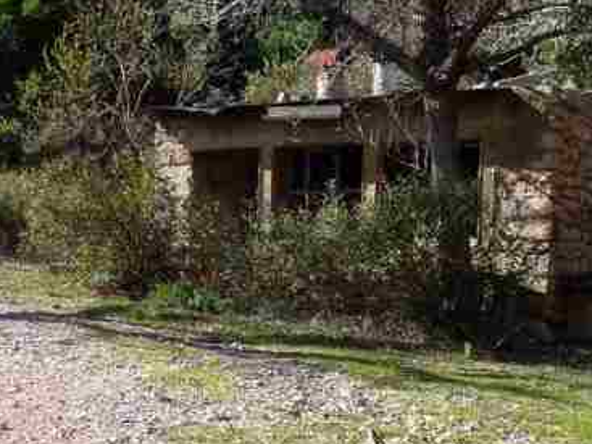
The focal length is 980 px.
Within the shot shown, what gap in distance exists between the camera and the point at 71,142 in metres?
16.3

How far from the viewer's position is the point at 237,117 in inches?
513

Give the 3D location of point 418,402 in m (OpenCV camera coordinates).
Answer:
(0.83, 1.22, 6.52)

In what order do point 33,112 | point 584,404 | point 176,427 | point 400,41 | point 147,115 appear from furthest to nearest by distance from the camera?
1. point 33,112
2. point 147,115
3. point 400,41
4. point 584,404
5. point 176,427

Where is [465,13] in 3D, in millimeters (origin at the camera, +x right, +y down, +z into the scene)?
(1904, -2328, 11197)

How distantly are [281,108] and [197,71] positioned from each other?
4.92 meters

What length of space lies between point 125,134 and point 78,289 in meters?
4.53

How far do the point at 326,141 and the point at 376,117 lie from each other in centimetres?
99

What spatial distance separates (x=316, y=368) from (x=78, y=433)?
8.28ft

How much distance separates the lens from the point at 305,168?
43.9 feet

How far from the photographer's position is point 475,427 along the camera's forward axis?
19.3 ft

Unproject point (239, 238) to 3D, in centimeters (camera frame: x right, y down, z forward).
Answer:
(-64, 19, 1112)

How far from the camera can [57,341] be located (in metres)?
8.15

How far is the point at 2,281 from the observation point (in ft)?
39.3

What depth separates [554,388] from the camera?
752cm

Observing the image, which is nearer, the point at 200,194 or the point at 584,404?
the point at 584,404

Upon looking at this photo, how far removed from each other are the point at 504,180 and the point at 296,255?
8.07 ft

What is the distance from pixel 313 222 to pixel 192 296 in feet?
5.60

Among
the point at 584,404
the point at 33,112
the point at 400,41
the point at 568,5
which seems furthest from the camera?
the point at 33,112

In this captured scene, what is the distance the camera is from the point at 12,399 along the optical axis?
613 cm

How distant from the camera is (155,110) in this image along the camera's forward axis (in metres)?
13.7

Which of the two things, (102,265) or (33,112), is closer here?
(102,265)

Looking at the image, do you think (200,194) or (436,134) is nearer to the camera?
(436,134)
